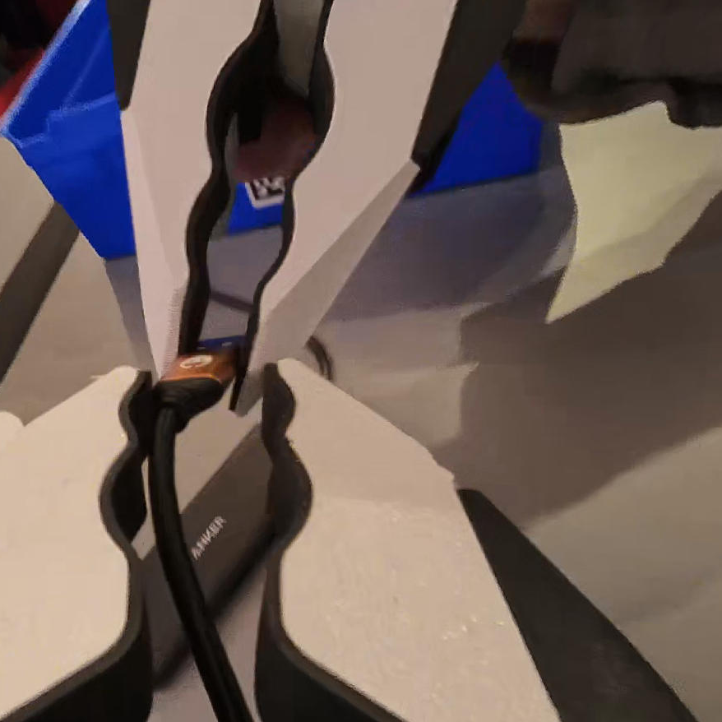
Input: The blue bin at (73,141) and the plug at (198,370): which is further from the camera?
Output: the blue bin
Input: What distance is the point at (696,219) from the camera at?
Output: about 345 mm
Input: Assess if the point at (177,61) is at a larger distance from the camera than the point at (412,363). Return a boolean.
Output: false
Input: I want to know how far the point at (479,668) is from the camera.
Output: about 71 mm
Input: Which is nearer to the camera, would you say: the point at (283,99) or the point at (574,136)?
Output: the point at (283,99)
